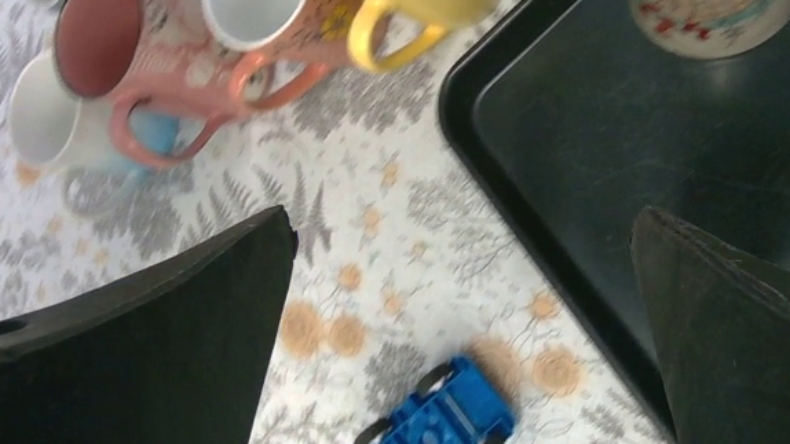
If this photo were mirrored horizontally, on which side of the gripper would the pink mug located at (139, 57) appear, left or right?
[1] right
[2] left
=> 1
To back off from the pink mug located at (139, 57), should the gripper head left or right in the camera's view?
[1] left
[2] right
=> 2
